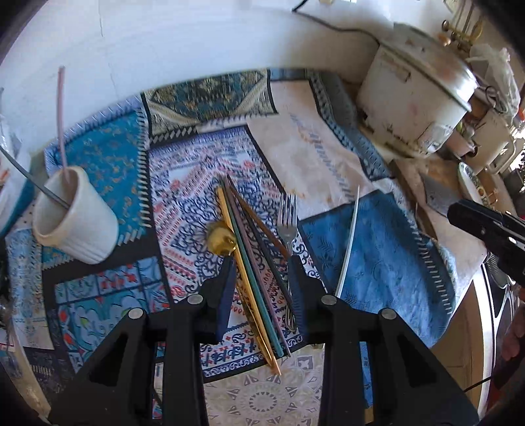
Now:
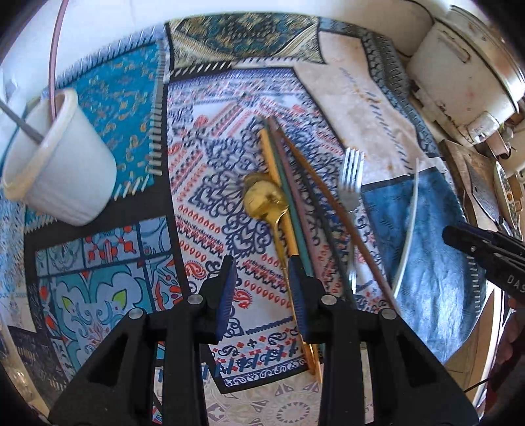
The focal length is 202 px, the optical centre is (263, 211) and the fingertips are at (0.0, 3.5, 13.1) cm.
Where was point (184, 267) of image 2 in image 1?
[170, 290]
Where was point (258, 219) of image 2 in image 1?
[218, 254]
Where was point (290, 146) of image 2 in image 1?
[239, 199]
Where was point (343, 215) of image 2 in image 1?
[281, 246]
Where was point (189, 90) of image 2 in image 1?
[165, 156]
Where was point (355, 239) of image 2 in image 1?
[291, 263]
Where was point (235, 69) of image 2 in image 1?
[199, 134]
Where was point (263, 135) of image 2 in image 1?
[220, 192]
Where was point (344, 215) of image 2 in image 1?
[282, 246]
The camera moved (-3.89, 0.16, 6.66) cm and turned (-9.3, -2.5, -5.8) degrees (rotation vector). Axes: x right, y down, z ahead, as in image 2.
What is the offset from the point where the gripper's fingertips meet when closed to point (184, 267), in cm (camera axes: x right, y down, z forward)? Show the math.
Same point in image 1: (170, 290)
Lens distortion: too large to triangulate
Estimated depth: about 13.6 cm
Right of the camera: about -5.8 cm
Down from the camera: about 4.1 cm
From the fingertips = (right, down, depth) - fingertips = (-5.8, 4.1, 13.6) - (0.0, 3.5, 13.1) = (-5.8, 0.6, 0.5) cm
Between the fingers? no
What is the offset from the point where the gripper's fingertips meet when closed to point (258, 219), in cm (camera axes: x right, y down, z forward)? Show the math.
Same point in image 1: (218, 254)
Lens distortion: too large to triangulate
Estimated depth: about 15.6 cm
Right of the camera = (x - centre x) * depth / focal length = (258 - 263) * 15.6 / 202 = -0.4 cm
Down from the camera = (y - centre y) * depth / focal length = (219 - 211) * 15.6 / 202 = 0.6 cm
From the fingertips = (right, down, depth) - fingertips = (-0.4, 0.6, 15.6) - (0.0, 3.5, 13.1) = (-0.4, -2.9, 2.5) cm
Between the fingers? no
